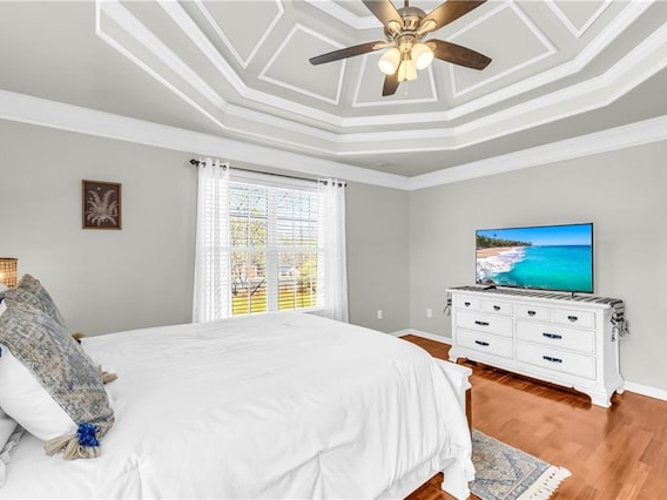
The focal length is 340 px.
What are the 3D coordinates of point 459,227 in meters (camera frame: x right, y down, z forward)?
(1.69, -0.31, 4.51)

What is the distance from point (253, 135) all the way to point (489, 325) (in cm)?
316

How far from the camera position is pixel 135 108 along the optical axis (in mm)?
2746

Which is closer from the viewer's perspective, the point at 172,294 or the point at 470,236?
the point at 172,294

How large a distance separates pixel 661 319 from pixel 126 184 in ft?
15.9

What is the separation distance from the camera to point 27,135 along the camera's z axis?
256 centimetres

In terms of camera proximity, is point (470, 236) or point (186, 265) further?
point (470, 236)

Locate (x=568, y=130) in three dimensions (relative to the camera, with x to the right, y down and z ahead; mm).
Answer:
(2247, -1139, 3209)

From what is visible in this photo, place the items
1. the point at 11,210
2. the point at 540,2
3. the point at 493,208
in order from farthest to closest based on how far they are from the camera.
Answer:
the point at 493,208
the point at 11,210
the point at 540,2

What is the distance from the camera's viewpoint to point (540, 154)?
3711 mm

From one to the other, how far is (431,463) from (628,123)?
3.38m

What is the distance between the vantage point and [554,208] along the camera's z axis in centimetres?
364

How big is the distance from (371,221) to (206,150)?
233cm

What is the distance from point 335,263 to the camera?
13.6 feet

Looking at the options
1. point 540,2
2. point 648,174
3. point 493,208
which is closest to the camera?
point 540,2

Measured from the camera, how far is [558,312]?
3.10 meters

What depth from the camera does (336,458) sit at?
1.32 metres

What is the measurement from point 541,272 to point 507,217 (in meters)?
0.86

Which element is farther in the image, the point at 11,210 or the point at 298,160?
the point at 298,160

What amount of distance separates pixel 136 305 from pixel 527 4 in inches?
147

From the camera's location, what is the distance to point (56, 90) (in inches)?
96.8

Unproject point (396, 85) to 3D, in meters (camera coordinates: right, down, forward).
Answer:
(0.44, -1.15, 2.33)

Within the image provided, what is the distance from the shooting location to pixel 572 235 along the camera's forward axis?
3217mm
